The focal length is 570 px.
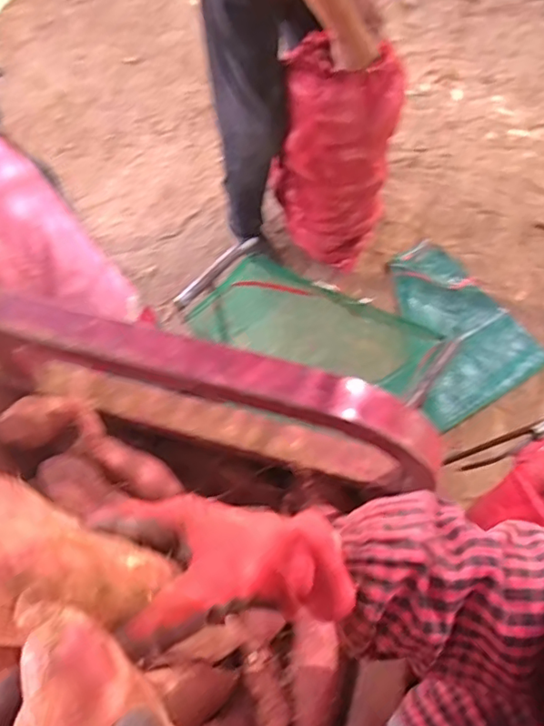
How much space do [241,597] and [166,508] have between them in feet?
0.221

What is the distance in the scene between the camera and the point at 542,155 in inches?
84.99

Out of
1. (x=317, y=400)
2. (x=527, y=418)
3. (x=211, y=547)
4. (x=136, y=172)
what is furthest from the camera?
(x=136, y=172)

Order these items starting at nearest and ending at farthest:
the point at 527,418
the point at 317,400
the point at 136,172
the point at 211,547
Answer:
the point at 211,547, the point at 317,400, the point at 527,418, the point at 136,172

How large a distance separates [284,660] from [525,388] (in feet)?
4.539

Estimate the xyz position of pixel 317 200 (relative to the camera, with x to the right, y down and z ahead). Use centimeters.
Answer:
(13.5, -47.6, 165.9)

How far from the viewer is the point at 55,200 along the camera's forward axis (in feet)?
2.675

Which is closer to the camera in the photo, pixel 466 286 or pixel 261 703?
pixel 261 703

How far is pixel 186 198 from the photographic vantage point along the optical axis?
2012 millimetres

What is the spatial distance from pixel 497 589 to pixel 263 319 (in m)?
1.424

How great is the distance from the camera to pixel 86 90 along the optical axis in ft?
7.473

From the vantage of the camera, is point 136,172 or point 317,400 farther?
point 136,172

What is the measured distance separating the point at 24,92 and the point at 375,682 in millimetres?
2531

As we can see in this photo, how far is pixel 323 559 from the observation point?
322 mm

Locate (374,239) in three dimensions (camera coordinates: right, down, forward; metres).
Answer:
(0.339, -0.408, 1.876)

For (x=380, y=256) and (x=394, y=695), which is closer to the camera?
(x=394, y=695)

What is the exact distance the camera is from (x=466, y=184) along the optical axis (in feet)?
7.020

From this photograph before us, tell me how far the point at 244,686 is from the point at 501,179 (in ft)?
6.879

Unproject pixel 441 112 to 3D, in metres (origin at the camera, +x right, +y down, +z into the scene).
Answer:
(0.675, -0.997, 2.252)

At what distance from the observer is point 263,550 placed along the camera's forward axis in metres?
0.313

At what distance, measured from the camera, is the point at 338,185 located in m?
1.626

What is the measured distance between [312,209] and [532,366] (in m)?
0.798

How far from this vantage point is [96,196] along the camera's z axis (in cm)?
202.6
